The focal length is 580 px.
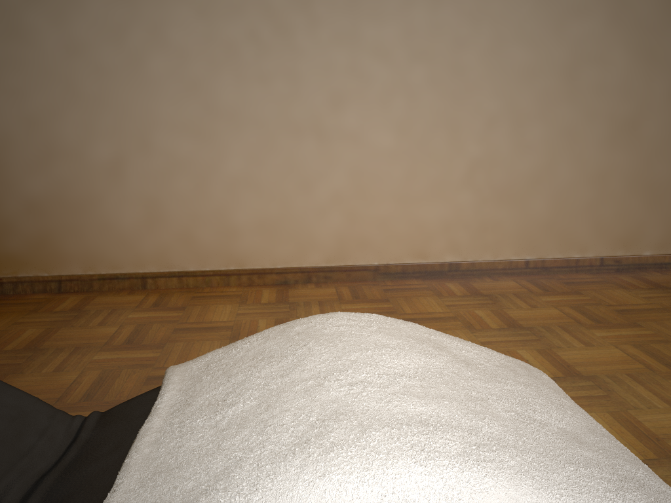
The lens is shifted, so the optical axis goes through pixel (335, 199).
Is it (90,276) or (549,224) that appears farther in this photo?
(549,224)

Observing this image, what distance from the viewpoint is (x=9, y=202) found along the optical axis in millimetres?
3176

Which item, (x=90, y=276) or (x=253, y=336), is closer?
(x=253, y=336)

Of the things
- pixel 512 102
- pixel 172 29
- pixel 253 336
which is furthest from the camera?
pixel 512 102

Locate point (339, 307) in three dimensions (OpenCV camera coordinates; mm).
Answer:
(21, 542, 2901)

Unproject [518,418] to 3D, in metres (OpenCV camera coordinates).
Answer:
(0.27, 0.32, 0.85)

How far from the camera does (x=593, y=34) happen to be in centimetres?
336

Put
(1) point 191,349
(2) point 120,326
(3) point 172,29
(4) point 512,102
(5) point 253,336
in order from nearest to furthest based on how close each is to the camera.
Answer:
(5) point 253,336 → (1) point 191,349 → (2) point 120,326 → (3) point 172,29 → (4) point 512,102

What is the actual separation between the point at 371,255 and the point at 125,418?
241cm

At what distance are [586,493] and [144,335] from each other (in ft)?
7.15

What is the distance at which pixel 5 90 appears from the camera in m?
3.11

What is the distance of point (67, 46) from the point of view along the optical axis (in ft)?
10.2

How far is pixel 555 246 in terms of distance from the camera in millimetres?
3492

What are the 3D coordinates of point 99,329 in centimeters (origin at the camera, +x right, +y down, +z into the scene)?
(-107, 59, 263)

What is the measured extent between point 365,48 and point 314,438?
2796 mm

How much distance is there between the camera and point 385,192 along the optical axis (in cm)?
336

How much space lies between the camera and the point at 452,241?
3430mm

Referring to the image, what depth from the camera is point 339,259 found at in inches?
133

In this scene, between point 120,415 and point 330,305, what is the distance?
6.21ft

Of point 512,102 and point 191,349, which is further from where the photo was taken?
point 512,102

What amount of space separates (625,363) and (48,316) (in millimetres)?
2575

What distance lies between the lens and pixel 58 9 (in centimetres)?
308

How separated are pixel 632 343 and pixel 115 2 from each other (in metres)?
3.00
